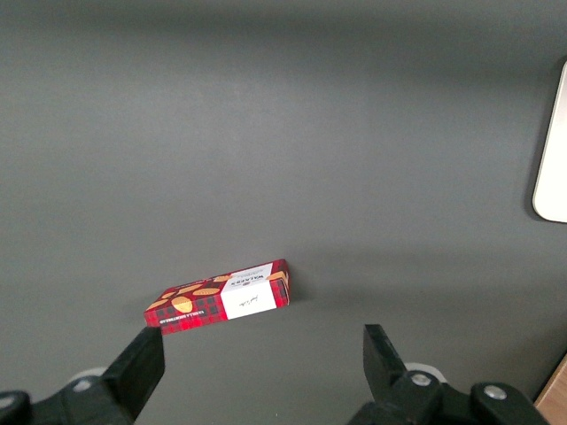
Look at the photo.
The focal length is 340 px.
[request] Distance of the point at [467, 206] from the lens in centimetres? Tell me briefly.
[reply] About 54.0 cm.
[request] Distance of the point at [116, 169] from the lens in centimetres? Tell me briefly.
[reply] About 54.3 cm.
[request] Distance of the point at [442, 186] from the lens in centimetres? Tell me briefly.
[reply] About 53.6 cm.
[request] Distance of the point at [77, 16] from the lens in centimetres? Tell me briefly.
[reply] About 50.6 cm.
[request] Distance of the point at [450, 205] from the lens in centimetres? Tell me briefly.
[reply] About 54.0 cm.
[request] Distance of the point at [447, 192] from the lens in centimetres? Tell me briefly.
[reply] About 53.7 cm.
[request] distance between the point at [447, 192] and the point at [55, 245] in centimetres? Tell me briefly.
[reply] approx 64.2 cm
